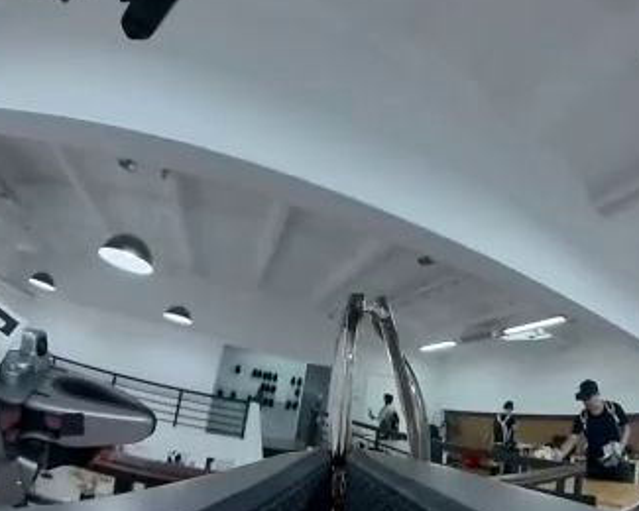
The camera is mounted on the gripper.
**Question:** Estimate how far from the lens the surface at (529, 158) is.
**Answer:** 2.23 meters

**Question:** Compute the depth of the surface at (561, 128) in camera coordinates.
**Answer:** 2.09 meters

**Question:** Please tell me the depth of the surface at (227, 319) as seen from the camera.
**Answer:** 6.36 meters

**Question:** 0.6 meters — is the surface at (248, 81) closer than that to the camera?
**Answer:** no

